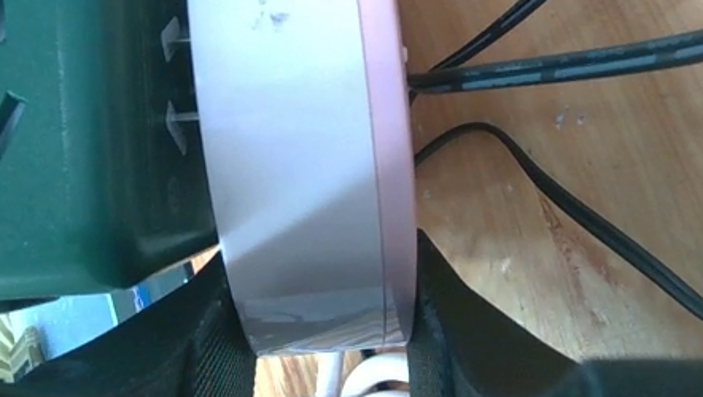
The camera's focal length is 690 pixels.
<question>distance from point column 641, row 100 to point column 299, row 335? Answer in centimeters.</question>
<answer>approx. 7.3 centimeters</answer>
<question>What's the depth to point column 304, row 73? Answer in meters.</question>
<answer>approx. 0.090 meters</answer>
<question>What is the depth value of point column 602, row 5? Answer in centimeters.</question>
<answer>approx. 12.3 centimeters</answer>
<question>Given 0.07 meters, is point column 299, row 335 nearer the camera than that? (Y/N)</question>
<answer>N</answer>
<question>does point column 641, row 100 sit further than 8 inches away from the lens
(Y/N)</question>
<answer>N</answer>
